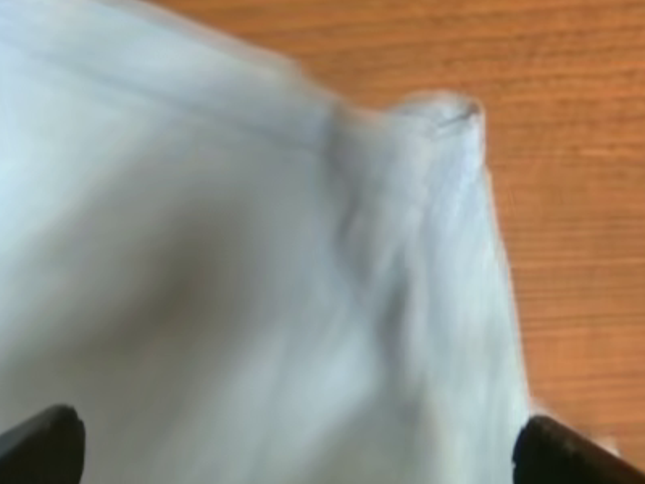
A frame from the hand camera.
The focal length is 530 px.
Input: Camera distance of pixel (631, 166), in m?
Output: 0.159
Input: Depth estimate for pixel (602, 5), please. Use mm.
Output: 162
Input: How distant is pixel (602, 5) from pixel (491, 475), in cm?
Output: 14.3
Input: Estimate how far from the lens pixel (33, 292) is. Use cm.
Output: 13.6
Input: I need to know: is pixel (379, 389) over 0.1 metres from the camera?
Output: Yes.
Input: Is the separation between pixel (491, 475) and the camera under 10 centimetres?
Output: No.
